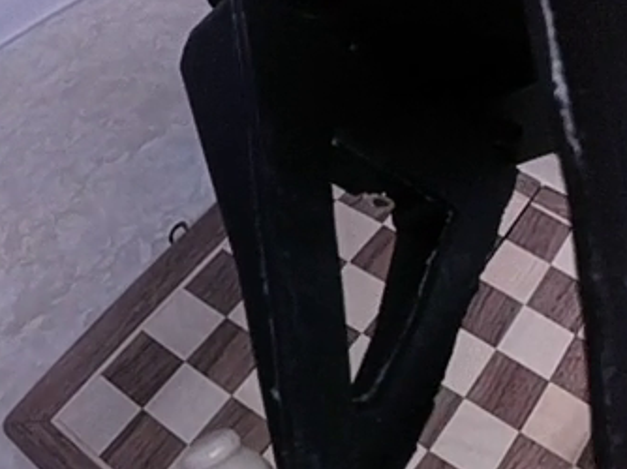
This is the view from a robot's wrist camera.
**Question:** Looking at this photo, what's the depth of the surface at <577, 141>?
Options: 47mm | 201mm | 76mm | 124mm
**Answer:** 47mm

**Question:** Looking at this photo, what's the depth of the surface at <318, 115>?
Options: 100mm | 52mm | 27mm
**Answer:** 100mm

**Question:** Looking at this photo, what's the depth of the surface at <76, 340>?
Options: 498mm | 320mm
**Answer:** 320mm

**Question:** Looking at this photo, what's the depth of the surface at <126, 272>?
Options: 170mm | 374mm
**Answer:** 374mm

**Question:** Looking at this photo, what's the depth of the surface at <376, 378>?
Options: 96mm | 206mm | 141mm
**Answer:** 96mm

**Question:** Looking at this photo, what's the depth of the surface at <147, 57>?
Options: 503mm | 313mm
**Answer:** 503mm

